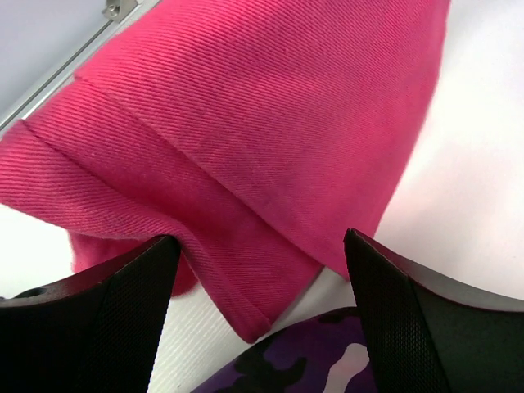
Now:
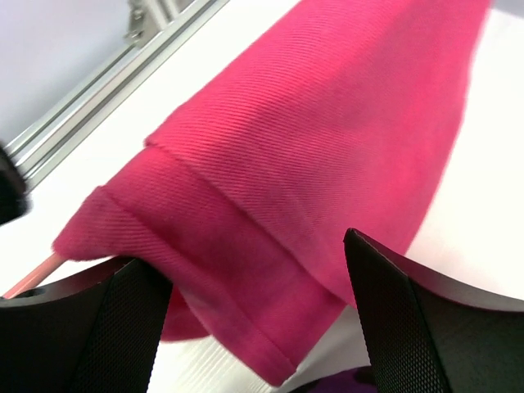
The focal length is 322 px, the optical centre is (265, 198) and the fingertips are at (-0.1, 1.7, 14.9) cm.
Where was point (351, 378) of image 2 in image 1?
[321, 321]
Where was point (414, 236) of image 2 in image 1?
[391, 196]
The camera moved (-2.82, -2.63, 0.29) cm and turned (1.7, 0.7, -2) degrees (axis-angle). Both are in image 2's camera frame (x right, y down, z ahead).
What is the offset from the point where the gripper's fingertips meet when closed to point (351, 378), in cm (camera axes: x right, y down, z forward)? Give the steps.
In image 1: (321, 321)
Lens distortion: small
Corrected for the turn = (321, 321) rotated by (-1.7, -0.7, 2) degrees = (313, 334)
Shift in y = 334 - 378 = -44 px
Pixels from centre = 334 - 198 = 136 px
Depth = (focal length × move down - pixels from centre × move ahead) / shift = (322 × (-2.63) - 136 × 0.29) / (-44) = (-846.86 - 39.44) / (-44) = -886.3 / (-44) = 20.1 cm
Right of the camera ≈ 5.5 cm
Down from the camera ≈ 11.4 cm
Offset = (right, down, depth) - fingertips = (5.5, 11.4, 20.1) - (-0.1, 1.7, 14.9) = (5.6, 9.7, 5.2) cm
Is that point where the fingertips would close? no
